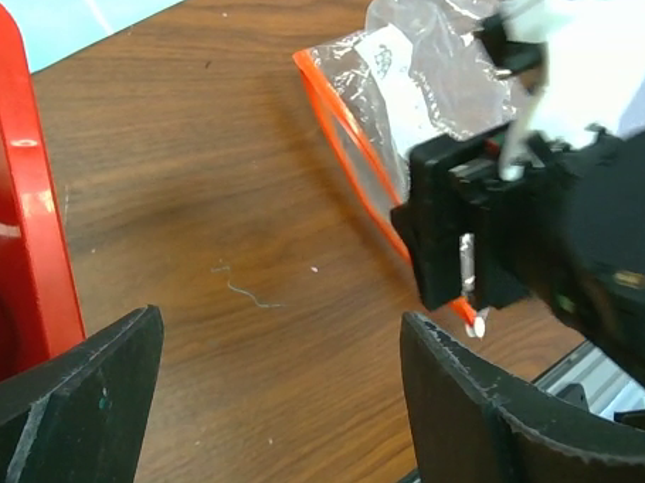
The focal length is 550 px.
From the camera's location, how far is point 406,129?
38.6cm

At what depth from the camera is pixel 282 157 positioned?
0.364 meters

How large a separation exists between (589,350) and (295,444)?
0.416 metres

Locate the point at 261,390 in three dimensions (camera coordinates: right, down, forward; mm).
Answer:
(-36, 88, 328)

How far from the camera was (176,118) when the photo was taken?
0.316 m

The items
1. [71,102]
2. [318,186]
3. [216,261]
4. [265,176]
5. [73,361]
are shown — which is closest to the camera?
[73,361]

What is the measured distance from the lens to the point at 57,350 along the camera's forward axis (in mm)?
185

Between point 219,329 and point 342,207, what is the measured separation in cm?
13.1

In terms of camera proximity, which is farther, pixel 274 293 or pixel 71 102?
pixel 274 293

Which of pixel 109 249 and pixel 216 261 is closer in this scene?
pixel 109 249

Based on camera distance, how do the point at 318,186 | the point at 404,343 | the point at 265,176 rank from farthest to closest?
the point at 318,186
the point at 265,176
the point at 404,343

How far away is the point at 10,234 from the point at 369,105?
9.05 inches

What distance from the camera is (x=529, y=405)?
85 millimetres

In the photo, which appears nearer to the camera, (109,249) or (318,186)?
(109,249)

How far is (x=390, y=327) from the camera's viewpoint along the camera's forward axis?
41.0 centimetres

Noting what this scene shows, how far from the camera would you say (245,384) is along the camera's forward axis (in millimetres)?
321

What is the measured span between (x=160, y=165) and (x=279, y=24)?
145 mm

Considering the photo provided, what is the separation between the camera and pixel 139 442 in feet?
0.426

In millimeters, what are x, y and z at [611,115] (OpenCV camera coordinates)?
(115, -50, 220)

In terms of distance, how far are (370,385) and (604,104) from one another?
0.802 ft

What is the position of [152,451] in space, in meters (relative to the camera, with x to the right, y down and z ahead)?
(-0.087, 0.107, 0.279)

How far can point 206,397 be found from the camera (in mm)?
303

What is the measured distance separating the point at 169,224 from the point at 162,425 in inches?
4.19
